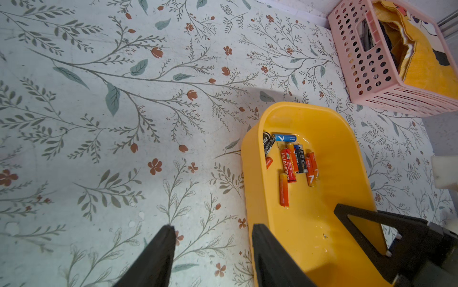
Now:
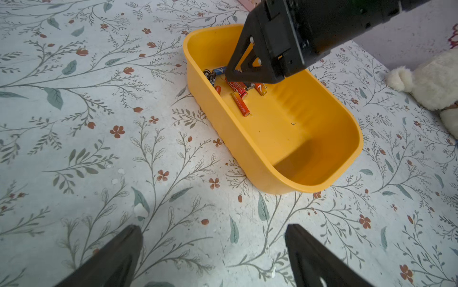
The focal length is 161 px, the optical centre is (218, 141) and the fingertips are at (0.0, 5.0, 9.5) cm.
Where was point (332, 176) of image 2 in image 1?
out of view
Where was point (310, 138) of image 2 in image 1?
[334, 261]
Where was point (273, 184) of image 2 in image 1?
out of view
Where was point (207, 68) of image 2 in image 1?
[269, 129]
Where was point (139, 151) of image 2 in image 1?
[166, 199]
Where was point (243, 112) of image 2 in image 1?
[281, 200]
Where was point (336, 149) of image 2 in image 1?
out of view
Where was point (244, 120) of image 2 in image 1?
[277, 211]
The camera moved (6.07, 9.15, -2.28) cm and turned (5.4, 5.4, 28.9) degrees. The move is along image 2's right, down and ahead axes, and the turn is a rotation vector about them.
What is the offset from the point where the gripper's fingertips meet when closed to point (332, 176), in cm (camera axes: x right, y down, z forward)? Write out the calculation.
Match in image 1: out of view, so can't triangulate
Depth: about 15.8 cm
Right of the camera: about 11.3 cm
Down from the camera: about 3.2 cm
From the fingertips = (right, down, depth) - fingertips = (11.3, 3.2, 15.8) - (0.0, 5.0, 9.5) = (11.3, -1.8, 6.3) cm
Between the fingers? no
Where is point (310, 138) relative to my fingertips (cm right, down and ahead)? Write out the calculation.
Match in image 1: (334, 261)
Lens distortion: small, but non-square pixels can throw off triangulation
Depth: about 25.3 cm
Right of the camera = (x - centre x) * depth / focal length = (310 - 218) * 25.3 / 161 = 14.5 cm
Down from the camera = (y - centre y) * depth / focal length = (138 - 141) * 25.3 / 161 = -0.5 cm
From the fingertips = (right, down, depth) - fingertips = (14.5, -0.5, 25.3) - (0.0, 5.0, 9.5) = (14.5, -5.5, 15.8) cm
Between the fingers? no
